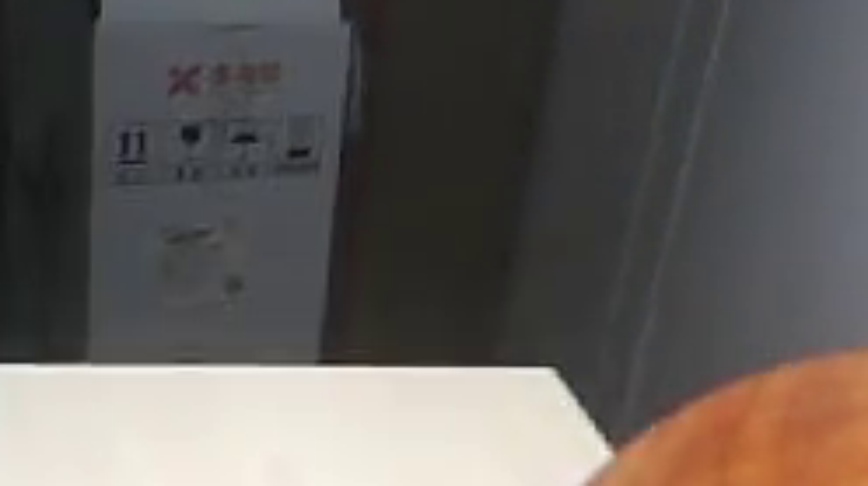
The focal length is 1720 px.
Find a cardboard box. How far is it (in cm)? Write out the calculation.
Pixel: (222, 43)
Edges: (95, 118), (339, 123)
Size in the image = sqrt((339 - 95)^2 + (123 - 118)^2) = 244 px
True size: about 20.5 cm
Distance = focal length * true size / size in the image = 1720 * 20.5 / 244 = 144.5 cm
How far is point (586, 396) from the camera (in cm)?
163.1
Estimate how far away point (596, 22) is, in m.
1.595
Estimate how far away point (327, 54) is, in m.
1.418
